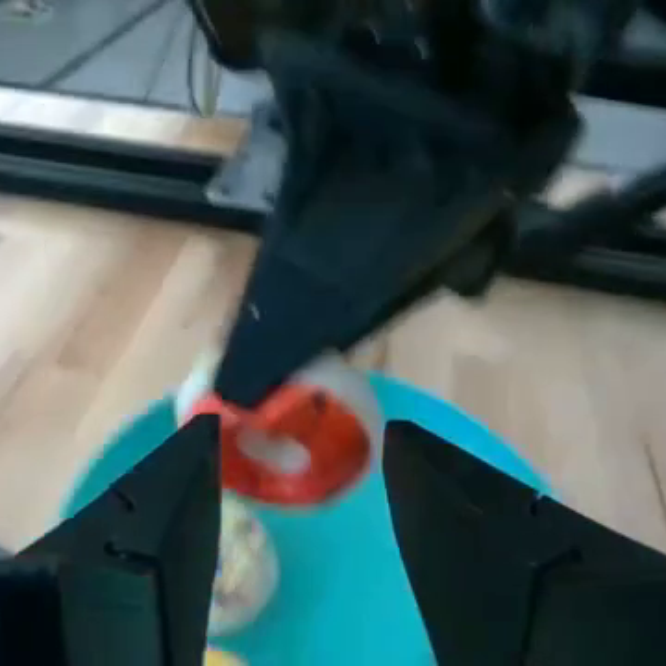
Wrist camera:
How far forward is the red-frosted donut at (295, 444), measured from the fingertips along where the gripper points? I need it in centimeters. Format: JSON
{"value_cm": 2.8}
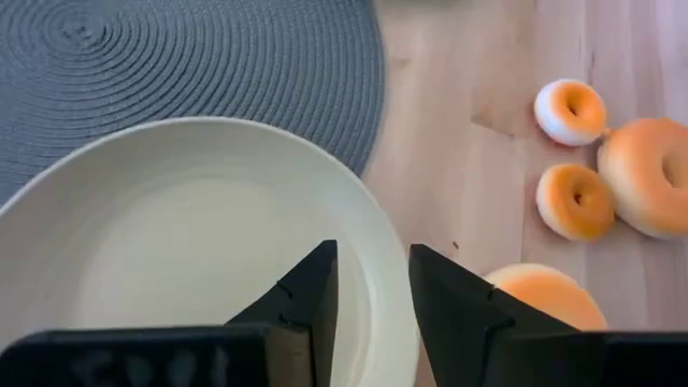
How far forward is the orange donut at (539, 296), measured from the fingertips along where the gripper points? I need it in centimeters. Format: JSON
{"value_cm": 6.2}
